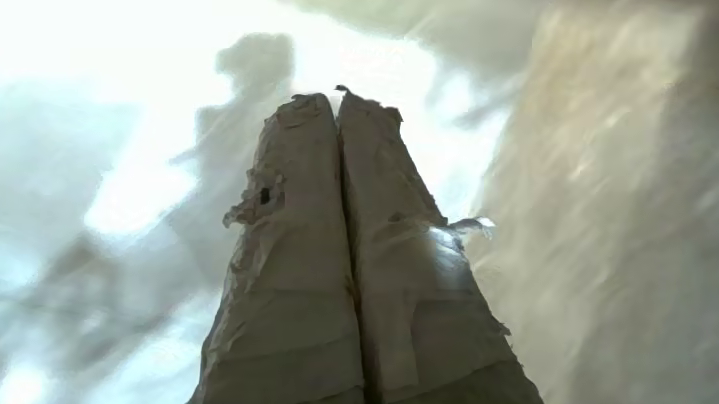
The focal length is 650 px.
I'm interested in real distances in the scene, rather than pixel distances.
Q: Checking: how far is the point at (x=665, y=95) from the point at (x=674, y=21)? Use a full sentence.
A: The 3D distance between the point at (x=665, y=95) and the point at (x=674, y=21) comes to 49 mm.
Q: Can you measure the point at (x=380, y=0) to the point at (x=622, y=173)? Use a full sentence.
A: The point at (x=380, y=0) and the point at (x=622, y=173) sit about 241 mm from each other.
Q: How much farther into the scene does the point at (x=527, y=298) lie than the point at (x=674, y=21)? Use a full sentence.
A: Measured from the camera, the point at (x=527, y=298) sits behind the point at (x=674, y=21) by 84 mm.
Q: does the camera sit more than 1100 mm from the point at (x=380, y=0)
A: nope
